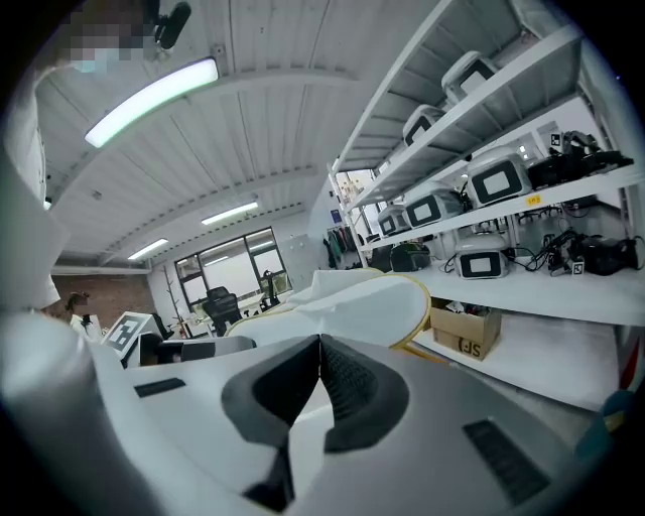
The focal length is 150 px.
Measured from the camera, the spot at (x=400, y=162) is 0.71 m away.
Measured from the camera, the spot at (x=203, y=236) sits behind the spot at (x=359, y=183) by 2.56 m.
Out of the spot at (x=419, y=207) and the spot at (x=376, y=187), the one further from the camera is the spot at (x=376, y=187).
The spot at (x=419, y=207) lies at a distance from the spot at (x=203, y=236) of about 5.28 m.
